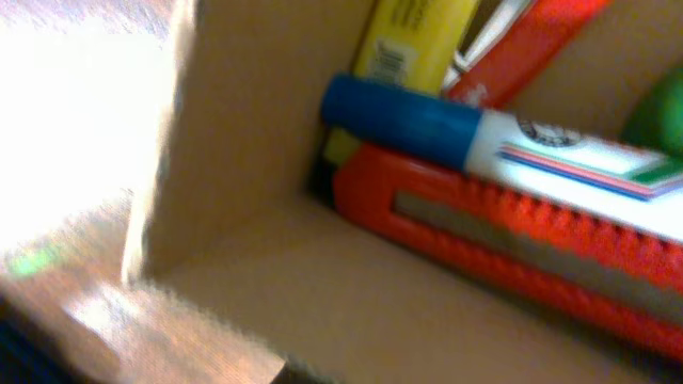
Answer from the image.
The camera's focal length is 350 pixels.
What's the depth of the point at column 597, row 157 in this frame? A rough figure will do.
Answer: Close to 7cm.
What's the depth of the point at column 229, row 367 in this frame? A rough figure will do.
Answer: Close to 18cm.
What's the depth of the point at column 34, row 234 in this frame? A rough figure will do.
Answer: Close to 19cm.
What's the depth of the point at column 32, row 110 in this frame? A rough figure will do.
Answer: Close to 17cm.
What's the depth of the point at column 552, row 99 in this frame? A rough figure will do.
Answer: Close to 12cm.
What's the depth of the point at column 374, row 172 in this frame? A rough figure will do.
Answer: Close to 9cm.
